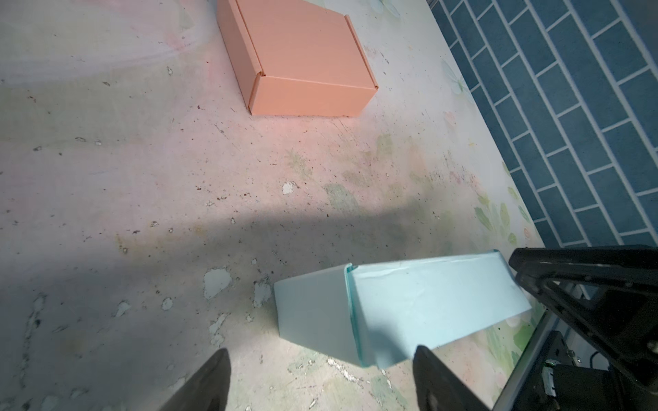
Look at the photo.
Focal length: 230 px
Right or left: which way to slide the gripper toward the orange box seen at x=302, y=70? left
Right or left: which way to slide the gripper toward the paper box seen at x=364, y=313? right
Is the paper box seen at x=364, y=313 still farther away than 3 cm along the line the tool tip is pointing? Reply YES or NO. NO
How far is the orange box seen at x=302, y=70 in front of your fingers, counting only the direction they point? 19.6 cm
